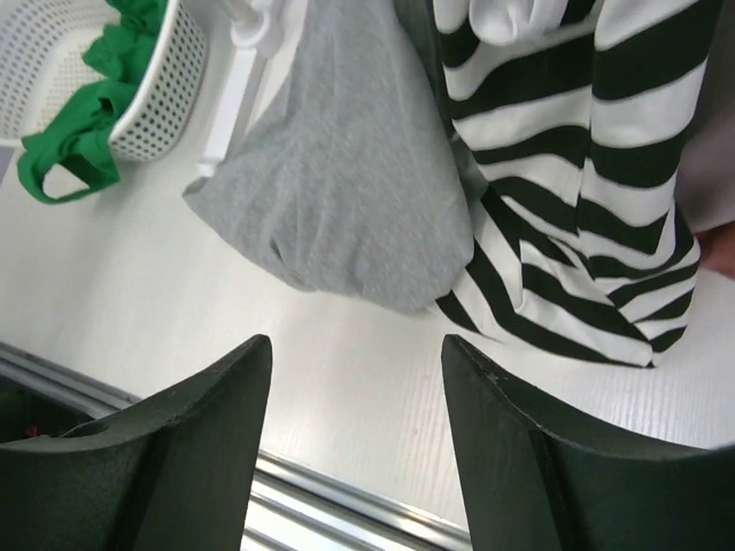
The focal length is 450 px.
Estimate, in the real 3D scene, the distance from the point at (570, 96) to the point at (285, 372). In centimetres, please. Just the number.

34.1

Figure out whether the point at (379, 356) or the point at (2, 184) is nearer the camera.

point at (379, 356)

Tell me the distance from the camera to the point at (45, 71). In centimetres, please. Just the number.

67.1

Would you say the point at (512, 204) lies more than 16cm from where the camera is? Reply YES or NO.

YES

